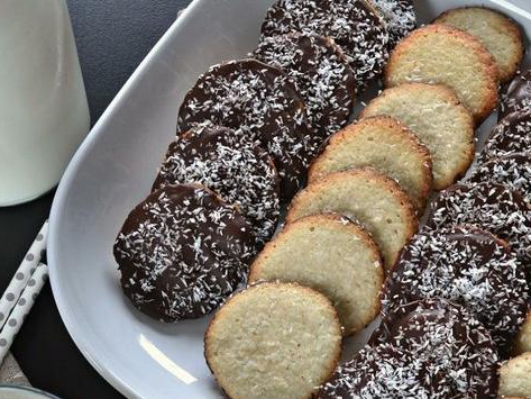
measured depth of the chocolate covered cookie near (463, 278) (mm): 566
longest side of the chocolate covered cookie near (463, 278) (mm): 52
